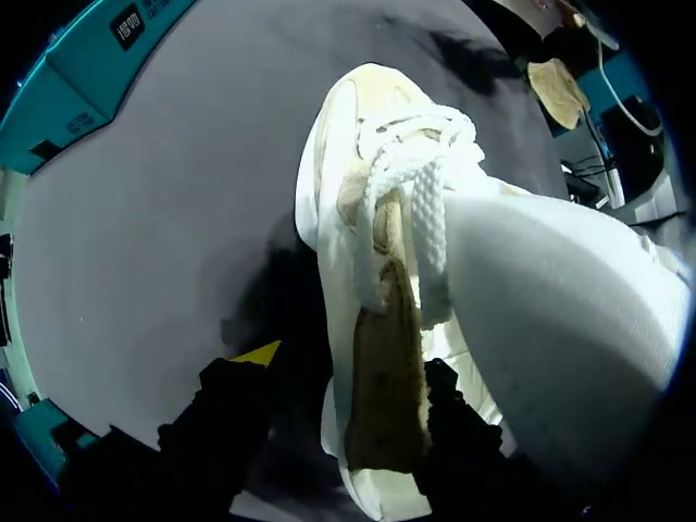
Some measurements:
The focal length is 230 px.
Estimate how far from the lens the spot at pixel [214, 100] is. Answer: Roughly 138mm
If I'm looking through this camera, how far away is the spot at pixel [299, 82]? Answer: Roughly 150mm
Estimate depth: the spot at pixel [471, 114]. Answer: Roughly 178mm
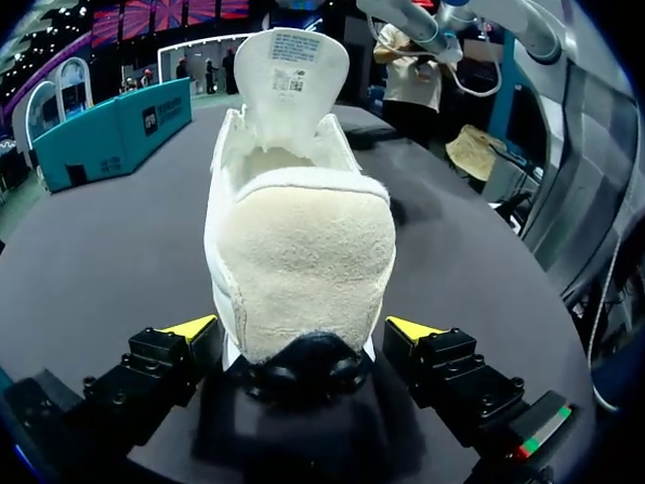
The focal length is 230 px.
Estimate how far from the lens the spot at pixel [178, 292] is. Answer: Roughly 150mm
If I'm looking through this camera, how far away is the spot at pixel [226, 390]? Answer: Roughly 107mm
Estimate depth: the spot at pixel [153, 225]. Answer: Roughly 199mm
